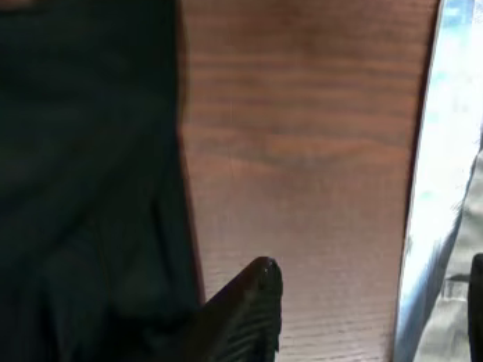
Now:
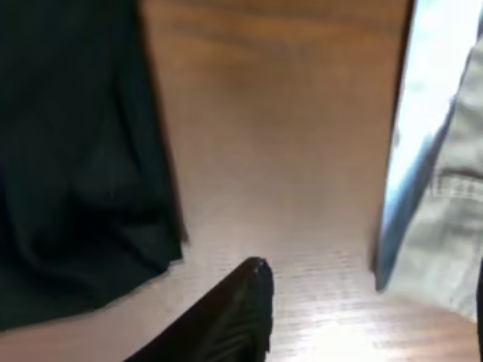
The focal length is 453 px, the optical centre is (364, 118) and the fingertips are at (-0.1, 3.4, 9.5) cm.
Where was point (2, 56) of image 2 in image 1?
[61, 181]
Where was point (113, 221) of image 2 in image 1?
[144, 331]
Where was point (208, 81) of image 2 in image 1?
[235, 194]
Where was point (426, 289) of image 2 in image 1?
out of view
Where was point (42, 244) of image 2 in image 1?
[80, 357]
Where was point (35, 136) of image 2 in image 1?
[83, 253]
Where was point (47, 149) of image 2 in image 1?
[93, 265]
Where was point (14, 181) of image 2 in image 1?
[62, 296]
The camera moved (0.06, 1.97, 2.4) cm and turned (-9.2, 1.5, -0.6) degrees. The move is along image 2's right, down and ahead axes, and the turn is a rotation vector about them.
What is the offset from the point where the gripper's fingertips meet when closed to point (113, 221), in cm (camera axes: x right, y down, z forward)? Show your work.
Same point in image 1: (144, 331)
Lens distortion: small
Corrected for the turn = (144, 331) rotated by (9.2, -1.5, 0.6) degrees = (141, 248)
Parallax in x = 141 - 113 = 28 px
Pixels from centre = 141 - 364 = -223 px
Depth = (focal length * move right - pixels from centre * move ahead) / parallax = (453 * 0.06 - (-223) * 2.4) / 28 = (27.18 - (-535.2)) / 28 = 562.38 / 28 = 20.1 cm
Right of the camera ≈ -11.3 cm
Down from the camera ≈ 4.6 cm
From the fingertips = (right, down, depth) - fingertips = (-11.3, 4.6, 20.1) - (-0.1, 3.4, 9.5) = (-11.2, 1.2, 10.6) cm
Would the fingertips close on that exact spot? no
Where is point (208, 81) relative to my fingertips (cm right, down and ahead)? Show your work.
Same point in image 1: (235, 194)
Lens distortion: small
Corrected for the turn = (235, 194) rotated by (9.2, -1.5, 0.6) degrees = (224, 119)
Parallax in y = 119 - 81 = 38 px
Pixels from centre = 119 - 118 = 1 px
Depth = (focal length * move down - pixels from centre * move ahead) / parallax = (453 * 1.97 - 1 * 2.4) / 38 = (892.41 - 2.4) / 38 = 890.01 / 38 = 23.4 cm
Right of the camera = (x - centre x) * depth / focal length = (208 - 364) * 23.4 / 453 = -8.1 cm
Down from the camera = (y - centre y) * depth / focal length = (81 - 118) * 23.4 / 453 = -1.9 cm
From the fingertips = (right, down, depth) - fingertips = (-8.1, -1.9, 23.4) - (-0.1, 3.4, 9.5) = (-8.0, -5.3, 13.9) cm
Would the fingertips close on that exact spot? no
